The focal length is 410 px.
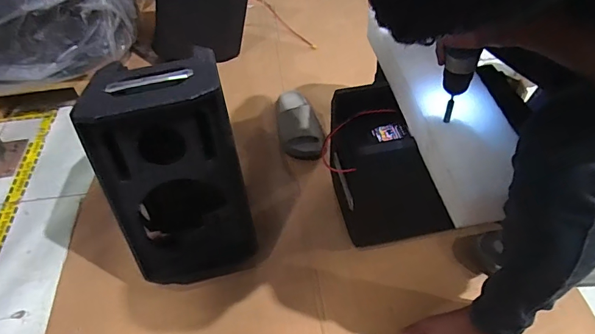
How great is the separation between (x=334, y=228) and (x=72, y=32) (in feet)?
3.06

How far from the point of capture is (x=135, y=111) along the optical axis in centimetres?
66.3

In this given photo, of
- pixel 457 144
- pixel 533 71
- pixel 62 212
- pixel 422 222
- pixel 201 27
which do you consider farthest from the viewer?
pixel 201 27

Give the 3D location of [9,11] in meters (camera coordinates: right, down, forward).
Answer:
(-0.714, -0.386, 1.019)

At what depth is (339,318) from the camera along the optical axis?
2.746ft

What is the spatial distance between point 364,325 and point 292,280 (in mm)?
175

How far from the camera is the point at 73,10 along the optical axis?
1158 millimetres

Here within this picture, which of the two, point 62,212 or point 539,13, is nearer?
point 539,13

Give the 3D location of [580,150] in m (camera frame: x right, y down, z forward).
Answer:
(0.299, -0.018, 0.435)

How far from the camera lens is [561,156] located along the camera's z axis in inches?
17.64

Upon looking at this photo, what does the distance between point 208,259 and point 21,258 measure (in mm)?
471

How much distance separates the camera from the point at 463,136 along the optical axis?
2.091 feet

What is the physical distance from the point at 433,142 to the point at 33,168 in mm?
1105

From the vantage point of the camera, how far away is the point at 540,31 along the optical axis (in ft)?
1.54

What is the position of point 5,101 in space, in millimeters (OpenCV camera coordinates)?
(-912, -205, 1285)

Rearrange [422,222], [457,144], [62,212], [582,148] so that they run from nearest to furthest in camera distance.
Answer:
[582,148] → [457,144] → [422,222] → [62,212]

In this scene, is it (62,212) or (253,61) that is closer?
(62,212)

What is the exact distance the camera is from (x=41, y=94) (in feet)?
4.34

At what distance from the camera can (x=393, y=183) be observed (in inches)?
36.37

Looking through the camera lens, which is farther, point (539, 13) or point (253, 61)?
point (253, 61)

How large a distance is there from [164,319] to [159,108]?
462 millimetres

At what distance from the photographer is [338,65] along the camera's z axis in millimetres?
1408

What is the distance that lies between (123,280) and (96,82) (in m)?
0.44
